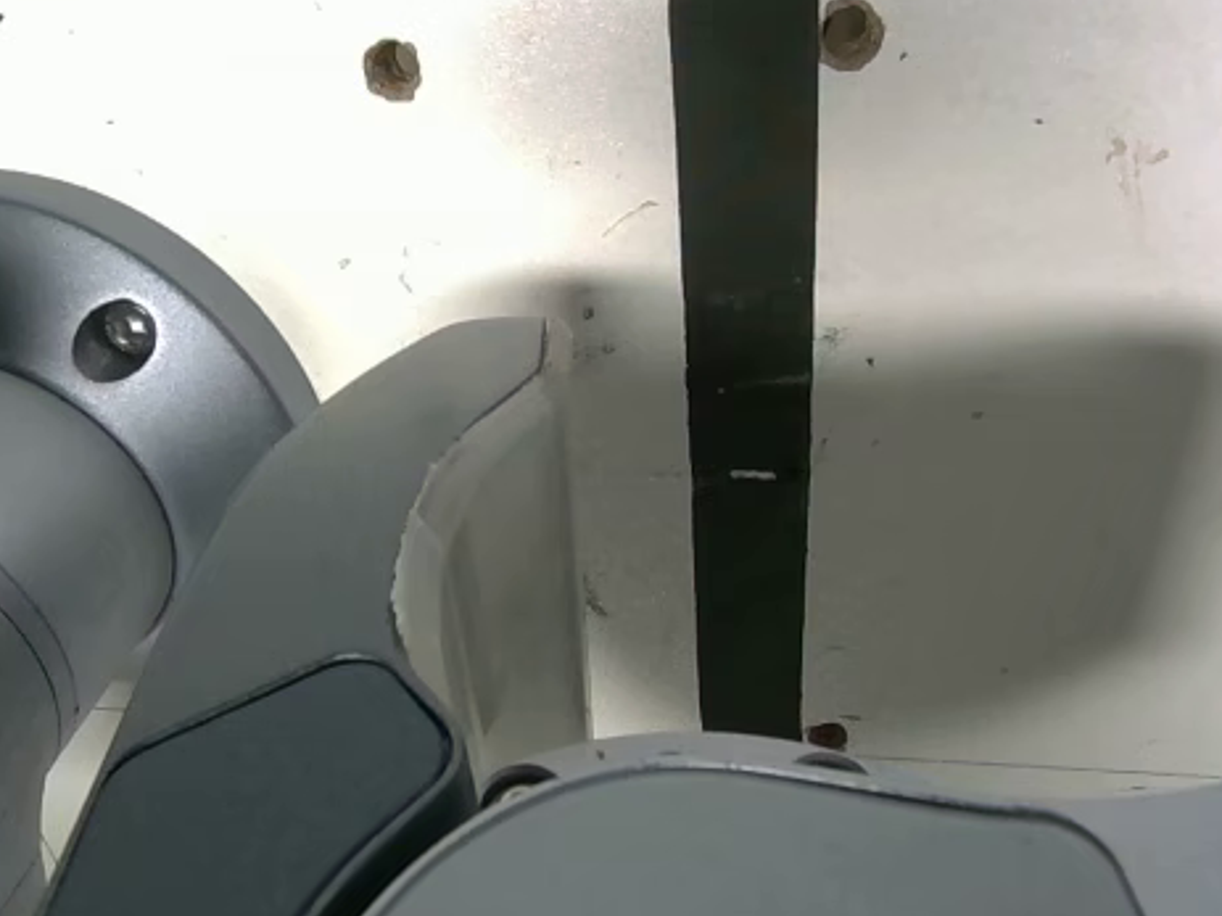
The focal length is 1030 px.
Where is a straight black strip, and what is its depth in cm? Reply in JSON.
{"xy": [742, 19], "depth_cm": 13.9}
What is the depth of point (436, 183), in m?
0.16
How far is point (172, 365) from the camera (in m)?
0.17
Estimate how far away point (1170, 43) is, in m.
0.13
